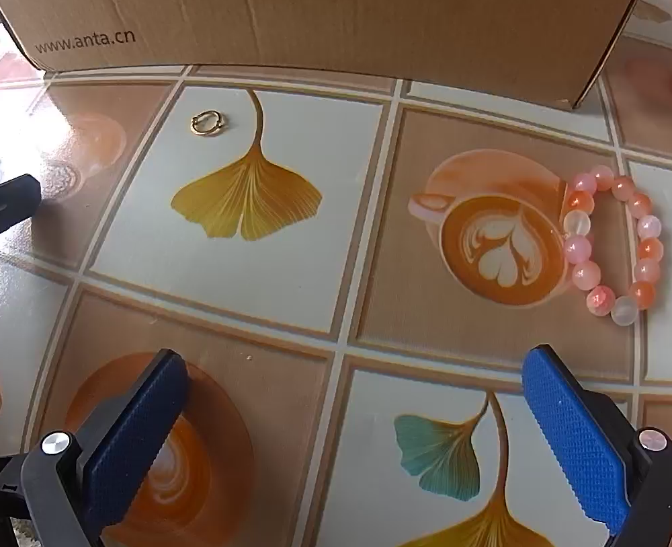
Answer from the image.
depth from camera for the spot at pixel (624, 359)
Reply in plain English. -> The spot at pixel (624, 359) is at a depth of 108 millimeters.
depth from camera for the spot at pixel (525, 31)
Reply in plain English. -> The spot at pixel (525, 31) is at a depth of 117 millimeters.
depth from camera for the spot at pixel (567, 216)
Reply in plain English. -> The spot at pixel (567, 216) is at a depth of 125 millimeters.
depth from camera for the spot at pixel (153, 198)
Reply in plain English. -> The spot at pixel (153, 198) is at a depth of 140 millimeters.
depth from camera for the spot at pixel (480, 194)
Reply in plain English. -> The spot at pixel (480, 194) is at a depth of 134 millimeters.
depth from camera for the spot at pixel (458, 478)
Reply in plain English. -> The spot at pixel (458, 478) is at a depth of 101 millimeters.
